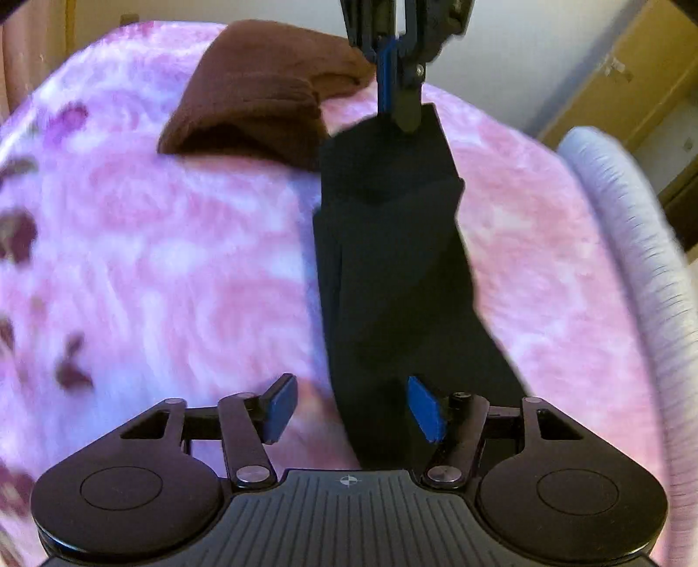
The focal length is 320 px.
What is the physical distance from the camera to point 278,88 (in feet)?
0.657

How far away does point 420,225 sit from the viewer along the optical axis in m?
0.184

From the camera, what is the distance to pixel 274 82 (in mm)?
205

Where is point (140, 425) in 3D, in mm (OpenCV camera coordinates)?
(-54, 33, 72)

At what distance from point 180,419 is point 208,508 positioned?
0.037 m

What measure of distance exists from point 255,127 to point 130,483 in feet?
0.717

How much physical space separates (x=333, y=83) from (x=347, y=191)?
18.8 cm

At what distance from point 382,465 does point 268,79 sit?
0.268 metres

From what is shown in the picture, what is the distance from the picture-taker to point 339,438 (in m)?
0.139

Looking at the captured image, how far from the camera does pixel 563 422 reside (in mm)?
69

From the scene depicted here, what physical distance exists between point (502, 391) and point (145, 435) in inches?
6.66

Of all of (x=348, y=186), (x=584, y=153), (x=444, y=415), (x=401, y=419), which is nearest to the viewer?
(x=444, y=415)

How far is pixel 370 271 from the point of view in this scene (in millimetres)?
177

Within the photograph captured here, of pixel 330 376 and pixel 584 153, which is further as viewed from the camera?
pixel 584 153

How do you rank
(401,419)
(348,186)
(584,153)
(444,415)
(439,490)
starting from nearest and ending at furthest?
(439,490)
(444,415)
(401,419)
(348,186)
(584,153)

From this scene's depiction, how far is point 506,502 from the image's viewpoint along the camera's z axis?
46mm

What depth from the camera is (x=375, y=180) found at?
18.6 centimetres

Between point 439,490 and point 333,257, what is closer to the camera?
point 439,490

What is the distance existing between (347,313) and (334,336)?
1.5cm

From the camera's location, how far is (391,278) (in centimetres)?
17.7

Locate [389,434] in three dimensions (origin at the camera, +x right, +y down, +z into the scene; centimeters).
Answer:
(2.2, 5.7, 13.3)

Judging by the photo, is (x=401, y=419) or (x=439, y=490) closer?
(x=439, y=490)

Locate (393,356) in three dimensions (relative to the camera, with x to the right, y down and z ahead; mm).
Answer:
(25, 25, 151)
